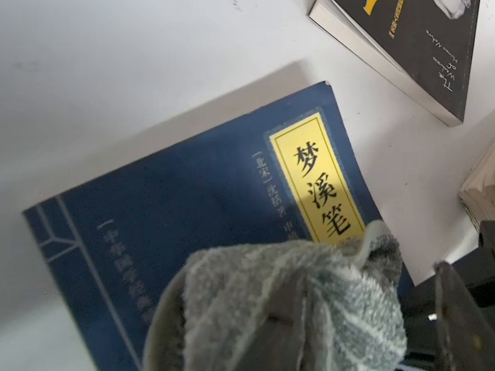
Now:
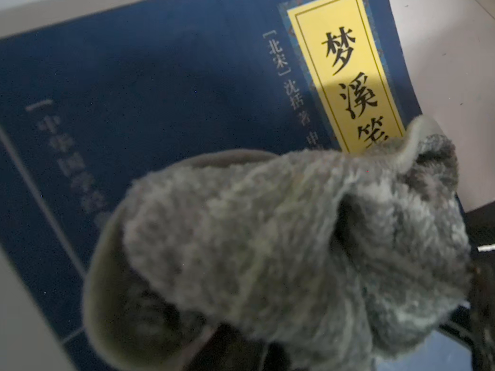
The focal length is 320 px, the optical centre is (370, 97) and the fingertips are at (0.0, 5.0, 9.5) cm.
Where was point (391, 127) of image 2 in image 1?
[348, 211]
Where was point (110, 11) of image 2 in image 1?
[152, 153]
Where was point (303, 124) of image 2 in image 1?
[281, 216]
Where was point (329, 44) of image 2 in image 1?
[299, 156]
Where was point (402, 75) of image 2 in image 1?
[355, 170]
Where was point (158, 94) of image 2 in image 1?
[180, 207]
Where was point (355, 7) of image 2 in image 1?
[318, 127]
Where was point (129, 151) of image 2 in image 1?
[160, 250]
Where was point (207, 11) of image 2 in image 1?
[212, 144]
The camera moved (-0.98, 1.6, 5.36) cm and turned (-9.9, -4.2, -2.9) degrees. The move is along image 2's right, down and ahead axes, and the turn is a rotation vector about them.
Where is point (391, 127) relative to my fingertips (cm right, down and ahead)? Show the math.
Same point in image 1: (348, 211)
Lens distortion: small, but non-square pixels can throw off triangulation
Depth by eye ~ 13.1 cm
Right of the camera = (x - centre x) * depth / focal length = (391 - 370) * 13.1 / 320 = 0.9 cm
Down from the camera = (y - centre y) * depth / focal length = (127 - 97) * 13.1 / 320 = 1.2 cm
From the fingertips = (right, down, depth) - fingertips = (0.9, 1.2, 13.1) - (0.0, 5.0, 9.5) = (0.9, -3.8, 3.6) cm
Would the fingertips close on that exact spot? no
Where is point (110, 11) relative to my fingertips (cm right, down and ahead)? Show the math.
Same point in image 1: (152, 153)
Lens distortion: small
With the camera's turn undone = (152, 153) rotated by (9.9, 4.2, 2.9) degrees = (186, 86)
Parallax in x = 186 - 110 = 76 px
Pixels from centre = 186 - 370 = -184 px
Depth = (focal length * move right - pixels from centre * move ahead) / parallax = (320 * (-0.98) - (-184) * 5.36) / 76 = (-313.6 - (-986.24)) / 76 = 672.64 / 76 = 8.9 cm
Right of the camera ~ -7.2 cm
Down from the camera ~ -2.2 cm
From the fingertips = (right, down, depth) - fingertips = (-7.2, -2.2, 8.9) - (0.0, 5.0, 9.5) = (-7.2, -7.2, -0.6) cm
Would the fingertips close on that exact spot? no
